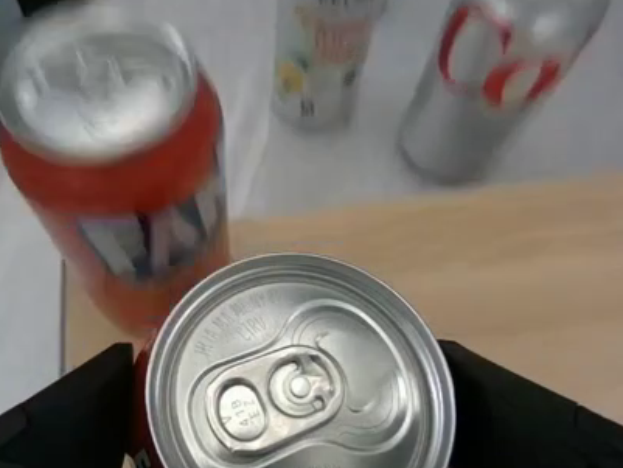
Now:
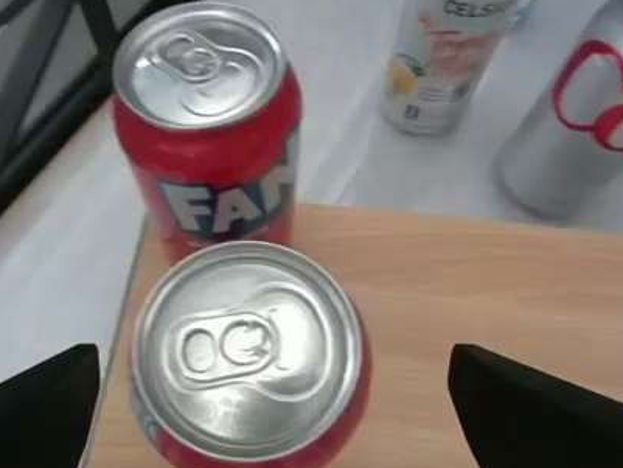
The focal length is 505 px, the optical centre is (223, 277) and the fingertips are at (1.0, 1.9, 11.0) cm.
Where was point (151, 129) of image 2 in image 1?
[55, 164]
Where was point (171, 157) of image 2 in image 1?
[86, 191]
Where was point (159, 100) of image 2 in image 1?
[60, 129]
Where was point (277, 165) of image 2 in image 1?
[210, 178]
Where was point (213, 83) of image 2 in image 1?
[117, 100]
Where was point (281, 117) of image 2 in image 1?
[205, 124]
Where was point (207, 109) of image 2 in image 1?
[117, 130]
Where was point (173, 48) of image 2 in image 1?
[63, 69]
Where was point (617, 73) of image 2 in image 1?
[495, 34]
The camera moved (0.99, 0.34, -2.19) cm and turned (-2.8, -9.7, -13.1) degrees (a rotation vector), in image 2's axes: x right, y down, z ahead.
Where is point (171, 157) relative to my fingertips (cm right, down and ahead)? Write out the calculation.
In image 1: (86, 191)
Lens distortion: small
Corrected for the turn = (86, 191) rotated by (2.8, 9.7, 13.1) degrees = (198, 149)
Parallax in x = 198 - 171 = 27 px
Pixels from centre = 198 - 223 = -25 px
Depth = (focal length · move right - pixels from centre · move ahead) / parallax = (505 · 0.99 - (-25) · (-2.19)) / 27 = (499.95 - 54.75) / 27 = 445.2 / 27 = 16.5 cm
Right of the camera = (x - centre x) · depth / focal length = (171 - 223) · 16.5 / 505 = -1.7 cm
Down from the camera = (y - centre y) · depth / focal length = (157 - 277) · 16.5 / 505 = -3.9 cm
From the fingertips = (right, down, depth) - fingertips = (-1.7, -3.9, 16.5) - (1.0, 1.9, 11.0) = (-2.7, -5.8, 5.5) cm
Between the fingers? no
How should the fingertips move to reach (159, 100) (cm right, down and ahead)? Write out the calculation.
In image 1: (60, 129)
Lens distortion: small
Corrected for the turn = (60, 129) rotated by (2.8, 9.7, 13.1) degrees = (187, 84)
Parallax in x = 187 - 159 = 28 px
Pixels from centre = 187 - 223 = -36 px
Depth = (focal length · move right - pixels from centre · move ahead) / parallax = (505 · 0.99 - (-36) · (-2.19)) / 28 = (499.95 - 78.84) / 28 = 421.11 / 28 = 15.0 cm
Right of the camera = (x - centre x) · depth / focal length = (159 - 223) · 15.0 / 505 = -1.9 cm
Down from the camera = (y - centre y) · depth / focal length = (100 - 277) · 15.0 / 505 = -5.3 cm
From the fingertips = (right, down, depth) - fingertips = (-1.9, -5.3, 15.0) - (1.0, 1.9, 11.0) = (-2.9, -7.2, 4.0) cm
Between the fingers? no
